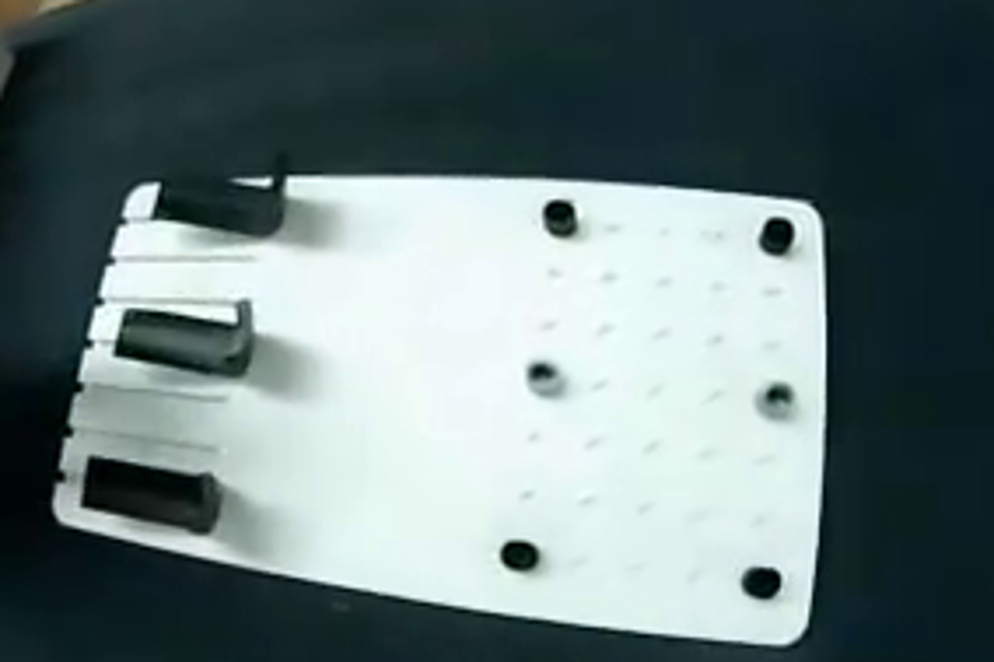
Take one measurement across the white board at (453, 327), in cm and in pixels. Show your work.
Actual span ≈ 15.8 cm
Opposite edges: (428, 599), (468, 180)
Span in pixels = √((468 - 428)² + (599 - 180)²) = 421 px
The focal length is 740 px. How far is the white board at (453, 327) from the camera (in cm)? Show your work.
Distance from the camera = focal length × actual span / span in pixels = 740 × 15.8 / 421 = 27.8 cm
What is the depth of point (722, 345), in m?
0.237
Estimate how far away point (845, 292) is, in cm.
23.4
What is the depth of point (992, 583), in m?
0.195
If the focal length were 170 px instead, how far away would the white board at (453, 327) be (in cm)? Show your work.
Distance from the camera = focal length × actual span / span in pixels = 170 × 15.8 / 421 = 6.4 cm
